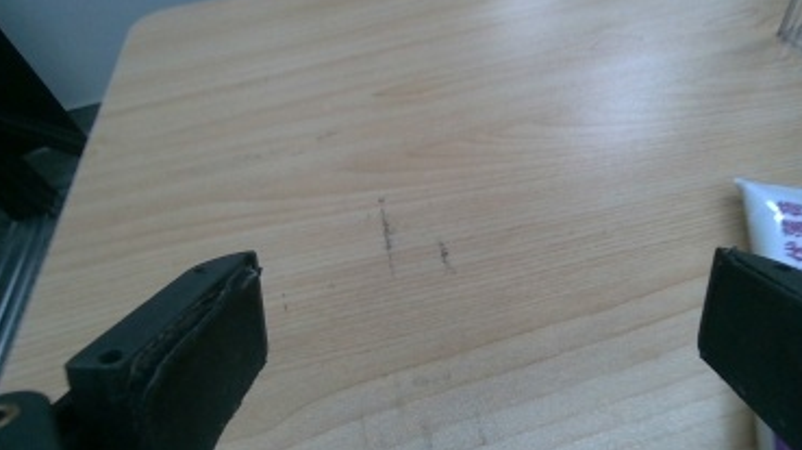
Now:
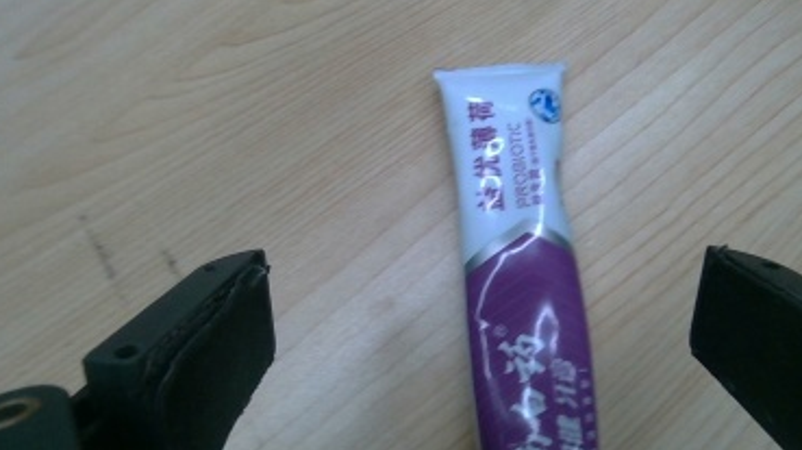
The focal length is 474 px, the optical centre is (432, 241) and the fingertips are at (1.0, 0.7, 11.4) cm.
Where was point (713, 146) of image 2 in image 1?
out of view
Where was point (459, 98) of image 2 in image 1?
[766, 198]
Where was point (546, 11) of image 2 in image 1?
out of view
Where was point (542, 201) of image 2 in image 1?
out of view
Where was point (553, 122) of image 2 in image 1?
out of view
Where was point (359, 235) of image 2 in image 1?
[632, 286]
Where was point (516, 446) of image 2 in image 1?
out of view
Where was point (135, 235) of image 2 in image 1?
[420, 225]
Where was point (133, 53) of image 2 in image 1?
[460, 111]
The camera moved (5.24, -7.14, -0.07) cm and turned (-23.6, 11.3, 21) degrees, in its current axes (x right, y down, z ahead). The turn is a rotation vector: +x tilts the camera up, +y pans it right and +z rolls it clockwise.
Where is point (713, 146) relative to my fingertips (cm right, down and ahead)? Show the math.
Same point in image 1: out of view, so can't triangulate
Estimated depth ≈ 16.3 cm
Right of the camera = (x - centre x) × depth / focal length = (713 - 432) × 16.3 / 474 = 9.7 cm
Down from the camera = (y - centre y) × depth / focal length = (146 - 241) × 16.3 / 474 = -3.3 cm
From the fingertips = (right, down, depth) - fingertips = (9.7, -3.3, 16.3) - (1.0, 0.7, 11.4) = (8.7, -4.0, 4.9) cm
Would the fingertips close on that exact spot? no
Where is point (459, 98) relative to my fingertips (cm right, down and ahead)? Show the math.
Same point in image 1: (766, 198)
Lens distortion: small
Without the rotation = (766, 198) rotated by (23.6, -11.3, -21) degrees = (613, -113)
Disparity in y = -113 - 98 = -211 px
Pixels from centre = -113 - 241 = -354 px
Depth = (focal length × move down - pixels from centre × move ahead) / disparity = (474 × (-7.14) - (-354) × (-0.07)) / (-211) = (-3384.36 - 24.78) / (-211) = -3409.14 / (-211) = 16.2 cm
Right of the camera = (x - centre x) × depth / focal length = (459 - 432) × 16.2 / 474 = 0.9 cm
Down from the camera = (y - centre y) × depth / focal length = (98 - 241) × 16.2 / 474 = -4.9 cm
From the fingertips = (right, down, depth) - fingertips = (0.9, -4.9, 16.2) - (1.0, 0.7, 11.4) = (-0.1, -5.6, 4.8) cm
Would the fingertips close on that exact spot? no
